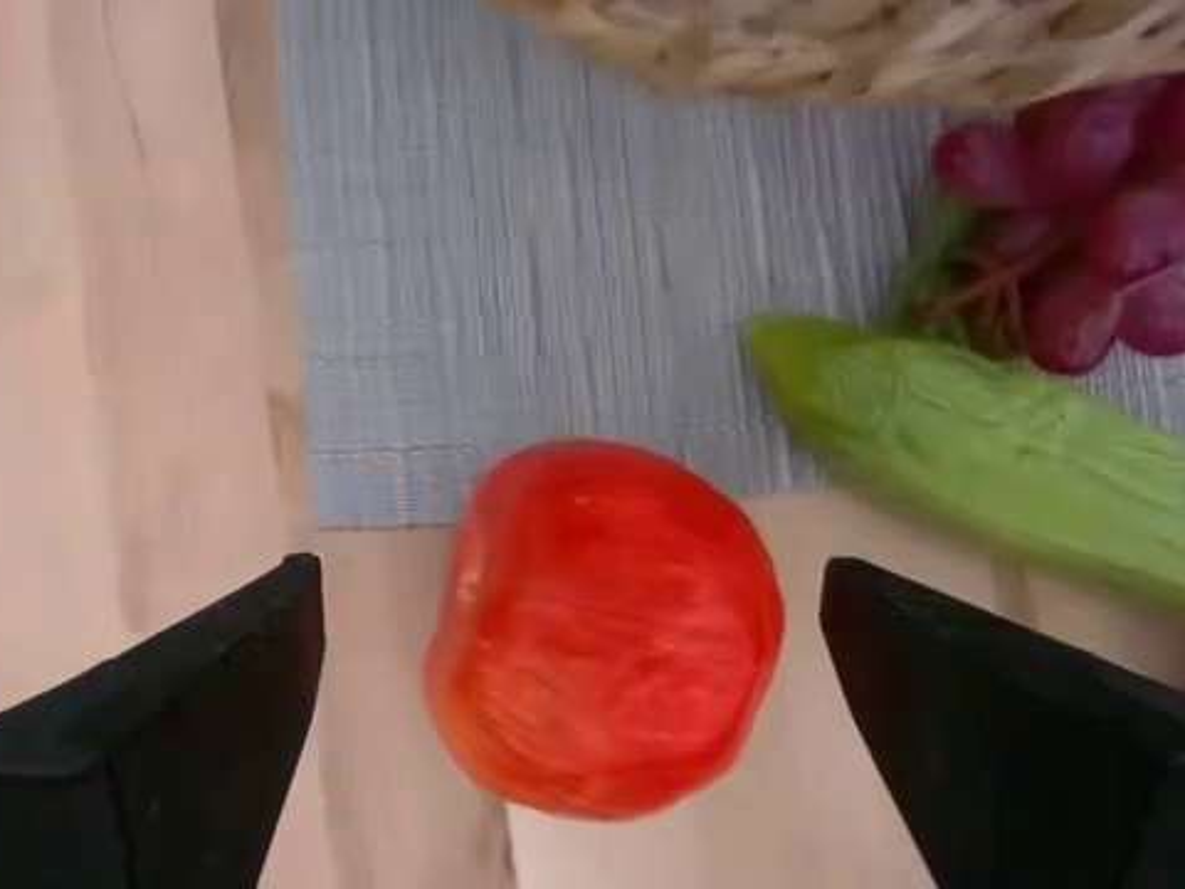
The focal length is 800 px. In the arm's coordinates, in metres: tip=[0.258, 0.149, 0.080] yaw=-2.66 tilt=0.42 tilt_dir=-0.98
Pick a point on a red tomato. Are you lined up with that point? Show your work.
Red tomato: pixel (606, 628)
Where the gripper would land: (580, 567)
Offset right in the picture ≈ 0.004 m
Offset up in the picture ≈ -0.010 m
Picture right, in the arm's axes = (cos(yaw), sin(yaw)) = (cos(-2.66), sin(-2.66)) = (-0.886, -0.463)
Picture up, in the arm's axes = (-sin(yaw), cos(yaw)) = (0.463, -0.886)
Move = offset right * picture right + offset up * picture up = 0.004 * (-0.886, -0.463) + (-0.010) * (0.463, -0.886) = (-0.008, 0.007) m
Goal = tip + move = (0.258, 0.149) + (-0.008, 0.007) = (0.250, 0.156) m
Distance to move = sqrt((-0.008)^2 + 0.007^2) = 0.011 m
Lined up (within 0.02 m)? 0.011 < 0.02, so yes
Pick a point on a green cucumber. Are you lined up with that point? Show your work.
Green cucumber: pixel (1033, 482)
Where the gripper would land: (580, 567)
Offset right in the picture ≈ 0.095 m
Offset up in the picture ≈ 0.015 m
Picture right, in the arm's axes = (cos(yaw), sin(yaw)) = (cos(-2.66), sin(-2.66)) = (-0.886, -0.463)
Picture up, in the arm's axes = (-sin(yaw), cos(yaw)) = (0.463, -0.886)
Move = offset right * picture right + offset up * picture up = 0.095 * (-0.886, -0.463) + 0.015 * (0.463, -0.886) = (-0.077, -0.057) m
Goal = tip + move = (0.258, 0.149) + (-0.077, -0.057) = (0.181, 0.092) m
Distance to move = sqrt((-0.077)^2 + (-0.057)^2) = 0.096 m
Lined up (within 0.02 m)? 0.096 >= 0.02, so no
